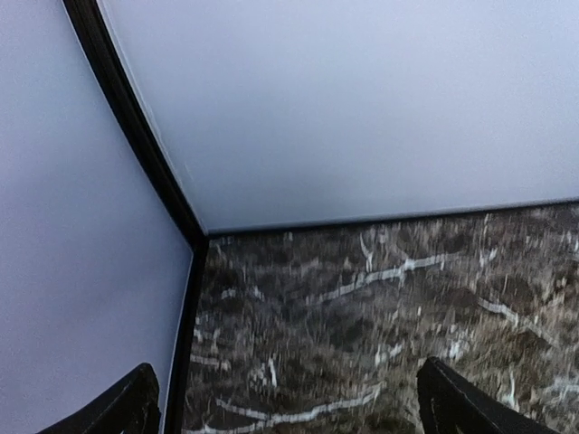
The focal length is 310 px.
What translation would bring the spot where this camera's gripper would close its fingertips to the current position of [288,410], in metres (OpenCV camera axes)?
(0.006, 0.204, 0.271)

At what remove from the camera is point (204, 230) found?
607mm

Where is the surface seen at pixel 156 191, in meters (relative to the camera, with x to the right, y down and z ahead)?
(-0.214, -0.046, 0.498)

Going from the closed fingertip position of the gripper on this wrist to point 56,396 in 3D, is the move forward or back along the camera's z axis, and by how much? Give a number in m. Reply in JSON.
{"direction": "forward", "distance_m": 0.124}

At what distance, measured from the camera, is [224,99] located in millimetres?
403

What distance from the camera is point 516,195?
20.07 inches

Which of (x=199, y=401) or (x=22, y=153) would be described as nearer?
(x=22, y=153)

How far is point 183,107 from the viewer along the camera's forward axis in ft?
1.352

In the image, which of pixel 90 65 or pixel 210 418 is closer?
pixel 90 65

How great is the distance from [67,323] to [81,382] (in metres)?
0.068

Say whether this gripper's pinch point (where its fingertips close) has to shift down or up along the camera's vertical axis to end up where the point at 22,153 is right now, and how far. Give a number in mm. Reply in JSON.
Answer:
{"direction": "up", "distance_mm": 118}

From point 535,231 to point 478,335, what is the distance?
0.861ft

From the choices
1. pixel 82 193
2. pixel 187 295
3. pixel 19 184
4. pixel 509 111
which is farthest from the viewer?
pixel 187 295

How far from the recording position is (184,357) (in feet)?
1.446

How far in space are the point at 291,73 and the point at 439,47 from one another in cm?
20.2

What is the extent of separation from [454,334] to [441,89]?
0.354 m

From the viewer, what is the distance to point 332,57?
0.354 metres

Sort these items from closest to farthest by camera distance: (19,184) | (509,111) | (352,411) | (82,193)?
1. (19,184)
2. (82,193)
3. (352,411)
4. (509,111)

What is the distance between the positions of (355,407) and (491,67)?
506mm

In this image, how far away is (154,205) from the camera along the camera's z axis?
1.598 ft

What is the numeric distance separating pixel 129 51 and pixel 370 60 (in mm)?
319

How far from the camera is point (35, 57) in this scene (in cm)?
23.2

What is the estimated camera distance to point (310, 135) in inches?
17.48

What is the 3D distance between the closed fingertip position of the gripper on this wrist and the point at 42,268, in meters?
0.283

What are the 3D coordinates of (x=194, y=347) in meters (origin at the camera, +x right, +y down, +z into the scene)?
(-0.137, 0.203, 0.445)

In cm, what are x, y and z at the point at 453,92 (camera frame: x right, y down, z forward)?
(24.7, -18.0, 37.4)
